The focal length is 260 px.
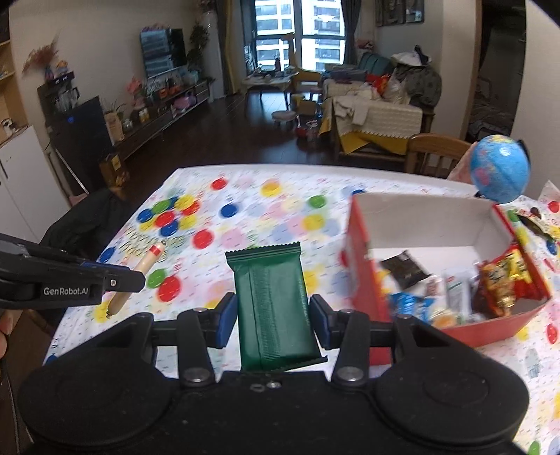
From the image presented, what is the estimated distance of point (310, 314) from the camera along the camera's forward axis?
138 millimetres

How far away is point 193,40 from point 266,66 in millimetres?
1377

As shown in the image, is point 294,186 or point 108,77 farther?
point 108,77

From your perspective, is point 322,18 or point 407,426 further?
point 322,18

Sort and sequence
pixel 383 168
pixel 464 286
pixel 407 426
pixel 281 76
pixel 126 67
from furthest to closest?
pixel 281 76
pixel 126 67
pixel 383 168
pixel 464 286
pixel 407 426

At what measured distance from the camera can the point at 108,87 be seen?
6.863ft

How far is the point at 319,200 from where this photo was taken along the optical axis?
529mm

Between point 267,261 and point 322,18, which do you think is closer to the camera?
point 267,261

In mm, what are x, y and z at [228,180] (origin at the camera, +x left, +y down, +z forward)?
(112, -138, 608)

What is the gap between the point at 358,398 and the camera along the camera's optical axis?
4.9cm

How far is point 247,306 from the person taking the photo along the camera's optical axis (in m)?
0.147

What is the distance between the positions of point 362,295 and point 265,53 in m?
5.091

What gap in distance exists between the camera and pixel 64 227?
492 mm

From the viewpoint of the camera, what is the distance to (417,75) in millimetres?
1491

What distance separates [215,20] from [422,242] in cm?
493.9

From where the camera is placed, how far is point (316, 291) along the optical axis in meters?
0.371

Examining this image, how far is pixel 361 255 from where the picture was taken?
0.308m

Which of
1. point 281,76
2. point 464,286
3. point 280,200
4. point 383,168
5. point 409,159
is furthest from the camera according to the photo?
point 281,76

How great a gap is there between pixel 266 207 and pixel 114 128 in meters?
2.375

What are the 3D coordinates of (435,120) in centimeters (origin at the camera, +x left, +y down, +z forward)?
(-131.2, -95.9, 167.3)

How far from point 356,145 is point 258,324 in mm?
2091

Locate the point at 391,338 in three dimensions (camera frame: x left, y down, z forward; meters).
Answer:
(-0.043, 0.037, 0.084)

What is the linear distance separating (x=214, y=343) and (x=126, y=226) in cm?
50.9
